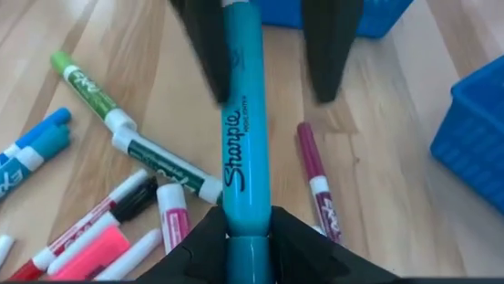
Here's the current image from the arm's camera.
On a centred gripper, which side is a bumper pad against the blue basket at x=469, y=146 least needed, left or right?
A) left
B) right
A) left

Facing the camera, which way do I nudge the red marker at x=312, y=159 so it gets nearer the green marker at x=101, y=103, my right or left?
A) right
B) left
A) right

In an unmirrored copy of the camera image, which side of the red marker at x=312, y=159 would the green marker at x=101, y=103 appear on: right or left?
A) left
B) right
A) left

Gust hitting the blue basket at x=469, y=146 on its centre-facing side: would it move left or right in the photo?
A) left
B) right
B) right

